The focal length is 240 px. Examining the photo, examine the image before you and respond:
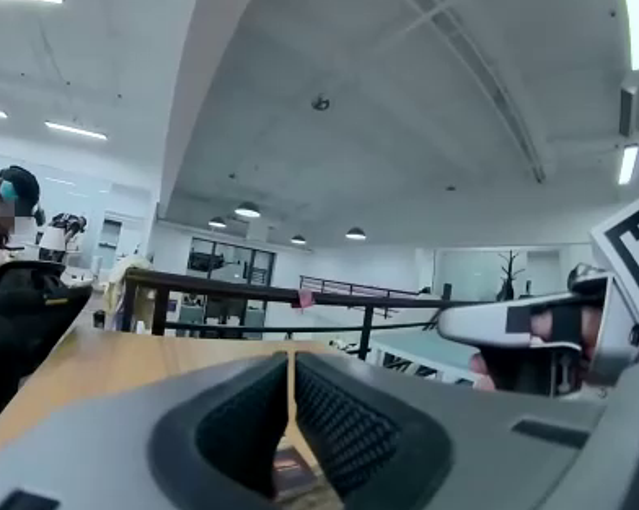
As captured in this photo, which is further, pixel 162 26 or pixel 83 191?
pixel 83 191

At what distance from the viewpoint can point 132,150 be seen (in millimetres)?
4198

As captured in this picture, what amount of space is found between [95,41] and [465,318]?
4381 millimetres

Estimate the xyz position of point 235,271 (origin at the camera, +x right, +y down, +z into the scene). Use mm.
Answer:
(-2257, 468, 6401)

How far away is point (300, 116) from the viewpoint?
3352 millimetres

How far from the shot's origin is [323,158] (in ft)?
14.666

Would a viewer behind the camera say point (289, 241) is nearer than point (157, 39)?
No

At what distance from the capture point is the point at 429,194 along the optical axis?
517.5 cm

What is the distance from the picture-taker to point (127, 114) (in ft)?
10.766

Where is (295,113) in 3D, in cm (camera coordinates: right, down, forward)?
(-31.4, -211.5, 329.7)

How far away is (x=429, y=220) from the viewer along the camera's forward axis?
5.606 meters

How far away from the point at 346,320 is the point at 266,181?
3828 mm

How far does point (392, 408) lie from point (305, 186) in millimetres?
5755

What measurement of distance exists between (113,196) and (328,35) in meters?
5.038

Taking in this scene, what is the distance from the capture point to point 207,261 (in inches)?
240.05

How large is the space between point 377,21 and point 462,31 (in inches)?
32.45

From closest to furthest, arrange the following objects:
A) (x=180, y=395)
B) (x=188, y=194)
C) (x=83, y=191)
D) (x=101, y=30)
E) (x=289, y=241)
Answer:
(x=180, y=395), (x=101, y=30), (x=83, y=191), (x=188, y=194), (x=289, y=241)

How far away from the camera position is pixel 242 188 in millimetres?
5614

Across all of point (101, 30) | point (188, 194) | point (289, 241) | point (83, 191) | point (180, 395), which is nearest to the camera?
point (180, 395)

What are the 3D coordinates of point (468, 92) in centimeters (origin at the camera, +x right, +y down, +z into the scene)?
(193.1, -197.0, 250.1)

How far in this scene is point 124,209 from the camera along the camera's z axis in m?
4.183

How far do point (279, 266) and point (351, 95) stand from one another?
4.968 metres
